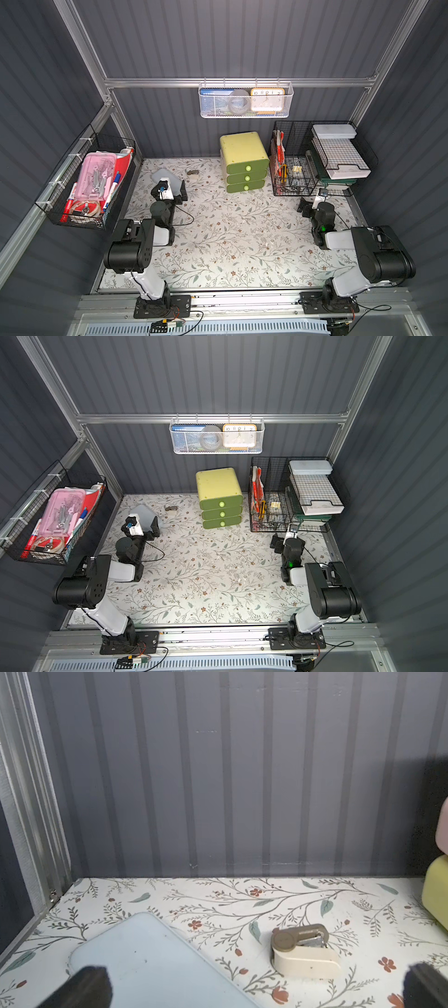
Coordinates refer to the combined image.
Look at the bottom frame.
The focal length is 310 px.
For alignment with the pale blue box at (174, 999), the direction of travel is left.
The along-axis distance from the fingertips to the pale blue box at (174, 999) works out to 9.6 centimeters.
